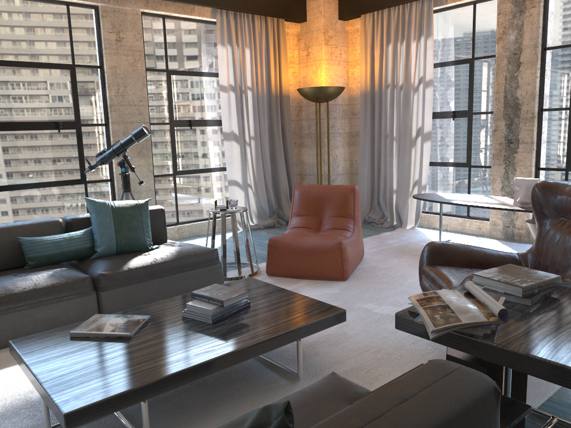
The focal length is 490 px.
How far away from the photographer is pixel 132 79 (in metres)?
5.62

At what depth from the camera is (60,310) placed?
332 centimetres

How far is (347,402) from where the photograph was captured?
1.71 m

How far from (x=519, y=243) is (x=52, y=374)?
16.1 ft

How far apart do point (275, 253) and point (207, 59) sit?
3.12 metres

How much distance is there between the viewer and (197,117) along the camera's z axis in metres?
6.29

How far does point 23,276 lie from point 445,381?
3.05 meters

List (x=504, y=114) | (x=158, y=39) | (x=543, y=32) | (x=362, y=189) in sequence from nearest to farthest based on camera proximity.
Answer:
(x=543, y=32)
(x=504, y=114)
(x=158, y=39)
(x=362, y=189)

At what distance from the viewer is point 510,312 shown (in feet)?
6.42

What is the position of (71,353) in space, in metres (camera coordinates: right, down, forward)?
(-1.00, 0.65, 2.30)

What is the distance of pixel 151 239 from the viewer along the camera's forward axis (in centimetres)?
428

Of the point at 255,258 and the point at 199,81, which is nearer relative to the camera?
the point at 255,258

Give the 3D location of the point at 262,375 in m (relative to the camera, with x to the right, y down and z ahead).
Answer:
(-0.12, 0.87, 2.67)

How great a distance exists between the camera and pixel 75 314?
3386 millimetres

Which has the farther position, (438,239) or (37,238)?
(438,239)

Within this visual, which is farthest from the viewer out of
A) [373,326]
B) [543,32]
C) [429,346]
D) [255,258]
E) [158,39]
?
[158,39]

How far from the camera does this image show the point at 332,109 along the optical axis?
6991mm

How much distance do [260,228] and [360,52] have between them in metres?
2.77

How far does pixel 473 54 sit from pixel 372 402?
552cm

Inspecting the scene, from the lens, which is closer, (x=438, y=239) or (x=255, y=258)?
(x=255, y=258)

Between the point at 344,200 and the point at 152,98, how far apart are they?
107 inches

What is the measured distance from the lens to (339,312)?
2710 mm

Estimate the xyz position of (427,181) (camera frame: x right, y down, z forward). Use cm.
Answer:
(176, -40, 612)
